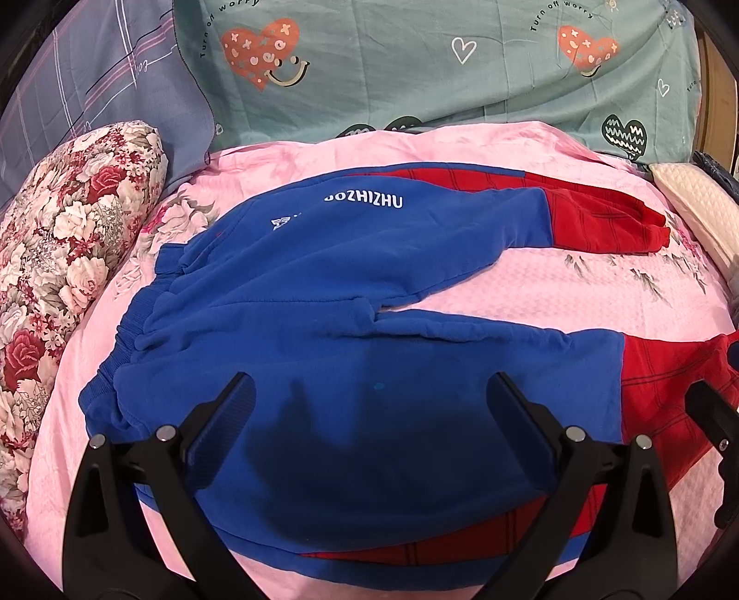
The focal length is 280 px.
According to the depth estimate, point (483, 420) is 14.0 cm from the camera.
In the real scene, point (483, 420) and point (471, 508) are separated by 5.2 cm, point to point.
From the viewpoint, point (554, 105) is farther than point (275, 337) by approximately 17.8 cm.
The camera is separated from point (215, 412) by 7.8 cm.
